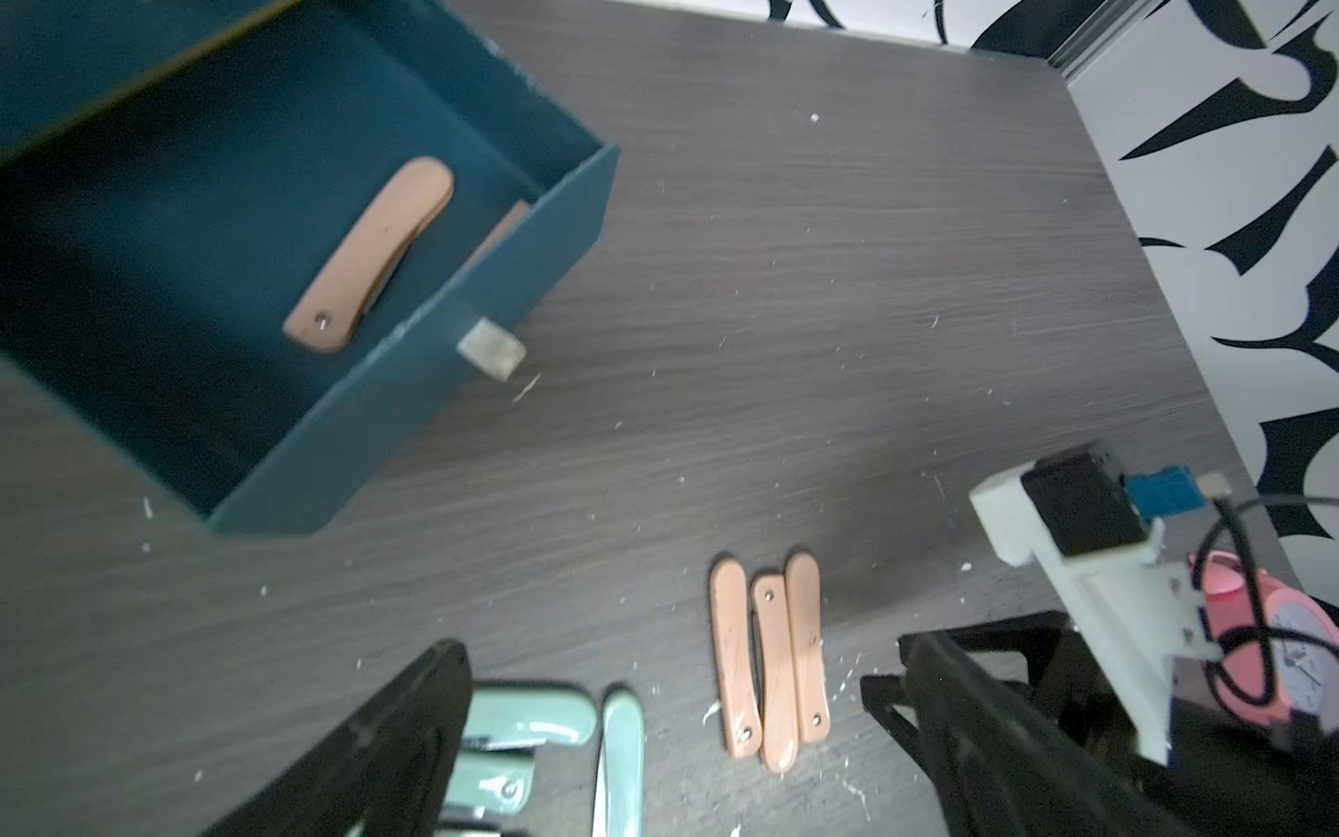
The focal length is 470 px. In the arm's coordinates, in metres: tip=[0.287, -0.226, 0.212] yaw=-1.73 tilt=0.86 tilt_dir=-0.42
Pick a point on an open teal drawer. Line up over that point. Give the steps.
Open teal drawer: at (406, 390)
Going straight down, the gripper lands at: (585, 619)
Error right in the image: about -0.083 m
Error up in the image: about 0.080 m
Image right, in the arm's axes = (cos(yaw), sin(yaw)) = (cos(-1.73), sin(-1.73)) = (-0.159, -0.987)
Image up, in the arm's axes = (-sin(yaw), cos(yaw)) = (0.987, -0.159)
Move = error right * image right + error up * image up = -0.083 * (-0.159, -0.987) + 0.080 * (0.987, -0.159) = (0.092, 0.069) m
Target = tip + move = (0.287, -0.226) + (0.092, 0.069) = (0.379, -0.157) m
Length of the move = sqrt(0.092^2 + 0.069^2) = 0.115 m
Already lined up (within 0.02 m)? 0.115 >= 0.02, so no
